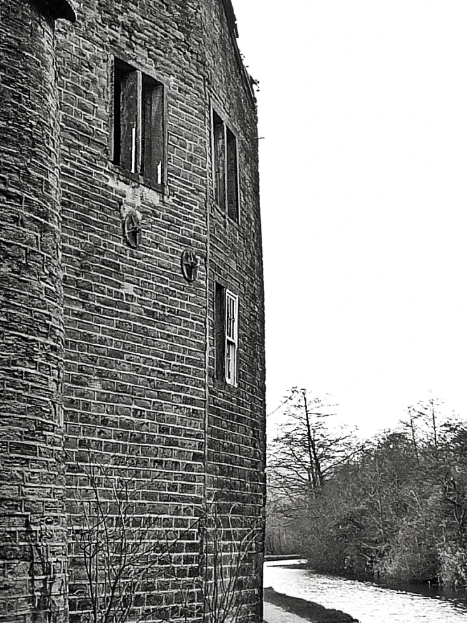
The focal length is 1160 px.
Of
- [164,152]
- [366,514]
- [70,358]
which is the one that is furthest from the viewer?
[366,514]

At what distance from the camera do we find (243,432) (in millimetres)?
17513

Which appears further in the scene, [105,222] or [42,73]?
[105,222]

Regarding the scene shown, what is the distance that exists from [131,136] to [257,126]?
6.46 metres

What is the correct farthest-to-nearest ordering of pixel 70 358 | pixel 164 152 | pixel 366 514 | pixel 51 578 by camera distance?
pixel 366 514 → pixel 164 152 → pixel 70 358 → pixel 51 578

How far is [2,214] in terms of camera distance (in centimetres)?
919

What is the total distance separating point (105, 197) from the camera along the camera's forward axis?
1325cm

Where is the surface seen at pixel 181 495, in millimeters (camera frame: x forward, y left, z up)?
(14368, 644, -2243)

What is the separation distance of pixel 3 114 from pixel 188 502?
6.67 m

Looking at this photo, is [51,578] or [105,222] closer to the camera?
[51,578]

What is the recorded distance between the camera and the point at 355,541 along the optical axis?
4882 centimetres

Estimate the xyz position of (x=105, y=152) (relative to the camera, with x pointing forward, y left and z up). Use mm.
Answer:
(13421, 1493, 1854)

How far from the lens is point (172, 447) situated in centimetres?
1427

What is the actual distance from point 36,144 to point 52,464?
8.79ft

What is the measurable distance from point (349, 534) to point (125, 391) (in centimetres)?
3817

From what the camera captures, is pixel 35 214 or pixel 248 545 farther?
pixel 248 545

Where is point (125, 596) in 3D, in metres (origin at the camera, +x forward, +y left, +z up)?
(12.70, 1.17, -3.06)

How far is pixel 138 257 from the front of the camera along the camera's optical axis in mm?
13823

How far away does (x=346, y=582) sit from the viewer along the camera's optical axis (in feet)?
146

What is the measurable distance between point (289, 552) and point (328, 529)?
1363 cm

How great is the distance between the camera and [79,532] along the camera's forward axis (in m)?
12.0

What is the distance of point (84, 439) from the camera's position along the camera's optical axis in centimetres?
1235

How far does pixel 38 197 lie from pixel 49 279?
0.71 meters
